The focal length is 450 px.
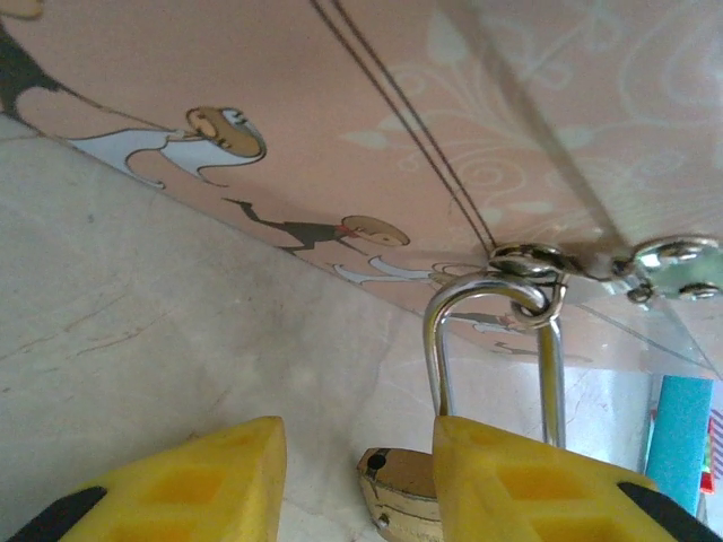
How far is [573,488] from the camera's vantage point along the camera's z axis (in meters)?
0.06

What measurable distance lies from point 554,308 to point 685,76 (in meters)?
0.04

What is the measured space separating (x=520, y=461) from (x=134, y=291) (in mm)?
73

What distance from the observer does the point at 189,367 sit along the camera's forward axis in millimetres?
87

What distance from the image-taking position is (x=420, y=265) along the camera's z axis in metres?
0.09

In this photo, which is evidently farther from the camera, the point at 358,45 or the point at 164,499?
the point at 164,499

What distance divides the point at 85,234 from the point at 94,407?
30 mm

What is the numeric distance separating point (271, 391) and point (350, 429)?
29mm

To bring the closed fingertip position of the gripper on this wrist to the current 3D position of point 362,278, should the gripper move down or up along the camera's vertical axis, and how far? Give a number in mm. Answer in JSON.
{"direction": "up", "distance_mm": 34}

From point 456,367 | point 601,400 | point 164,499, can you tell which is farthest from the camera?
point 601,400

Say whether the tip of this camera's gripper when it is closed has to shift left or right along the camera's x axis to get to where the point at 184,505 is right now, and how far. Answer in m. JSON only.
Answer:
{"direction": "left", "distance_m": 0.024}

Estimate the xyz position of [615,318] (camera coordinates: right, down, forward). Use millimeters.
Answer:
(57, 10, 96)

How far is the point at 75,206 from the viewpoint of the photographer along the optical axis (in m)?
0.07

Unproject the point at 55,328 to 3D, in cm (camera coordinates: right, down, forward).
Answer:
(-4.9, 0.9, 7.2)

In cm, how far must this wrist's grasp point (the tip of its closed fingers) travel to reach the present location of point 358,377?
2.9

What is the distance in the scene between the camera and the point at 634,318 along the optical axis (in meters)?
0.09

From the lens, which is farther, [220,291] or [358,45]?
[220,291]

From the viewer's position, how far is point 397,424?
131 millimetres

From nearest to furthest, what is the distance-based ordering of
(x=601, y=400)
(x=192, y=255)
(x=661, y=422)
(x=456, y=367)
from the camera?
(x=192, y=255), (x=456, y=367), (x=601, y=400), (x=661, y=422)

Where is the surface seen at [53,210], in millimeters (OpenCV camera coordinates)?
(-50, -10, 72)

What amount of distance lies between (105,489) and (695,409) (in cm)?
42.0

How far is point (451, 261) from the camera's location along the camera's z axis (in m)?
0.08

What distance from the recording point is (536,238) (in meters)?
0.06

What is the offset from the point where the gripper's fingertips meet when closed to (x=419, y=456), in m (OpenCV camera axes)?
(0.016, 0.012, 0.019)

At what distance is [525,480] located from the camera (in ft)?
0.23

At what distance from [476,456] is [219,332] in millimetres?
55
